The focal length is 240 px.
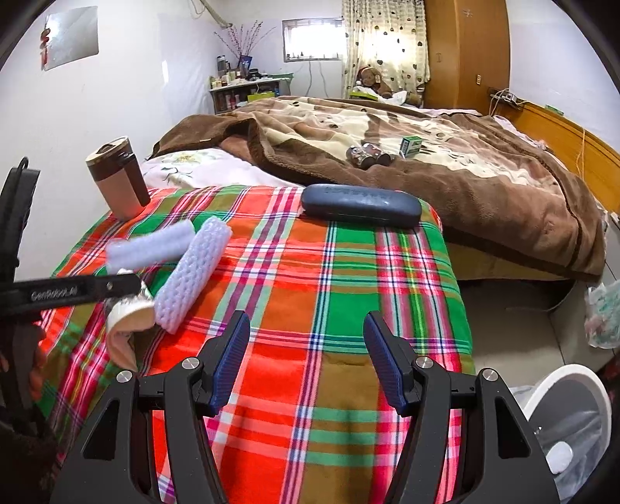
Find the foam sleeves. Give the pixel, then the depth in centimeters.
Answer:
(149, 248), 20.5 centimeters

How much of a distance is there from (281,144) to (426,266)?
0.592m

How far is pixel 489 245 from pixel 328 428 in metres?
0.571

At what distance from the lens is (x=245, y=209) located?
311 mm

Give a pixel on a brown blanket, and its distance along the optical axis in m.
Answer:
(426, 163), 0.567 m

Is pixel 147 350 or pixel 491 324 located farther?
pixel 491 324

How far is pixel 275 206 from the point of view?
1.020ft

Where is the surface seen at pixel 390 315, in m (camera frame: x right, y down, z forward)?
(0.070, 0.046, 0.180)

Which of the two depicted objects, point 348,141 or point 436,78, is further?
point 436,78

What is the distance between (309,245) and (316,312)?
8.3 cm

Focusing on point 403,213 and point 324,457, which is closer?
point 324,457

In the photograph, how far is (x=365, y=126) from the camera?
857 mm

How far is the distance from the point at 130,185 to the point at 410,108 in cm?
172.5

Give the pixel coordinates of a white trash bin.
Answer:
(570, 423)

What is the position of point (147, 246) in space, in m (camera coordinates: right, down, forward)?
(-0.157, -0.011, 0.204)

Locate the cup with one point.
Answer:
[128, 322]

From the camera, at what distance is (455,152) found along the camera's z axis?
691mm

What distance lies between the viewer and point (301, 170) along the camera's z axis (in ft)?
1.624

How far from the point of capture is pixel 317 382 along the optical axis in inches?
5.78

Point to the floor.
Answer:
(512, 330)

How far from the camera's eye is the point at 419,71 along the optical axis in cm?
162.6

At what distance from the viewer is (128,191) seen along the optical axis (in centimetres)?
30.3
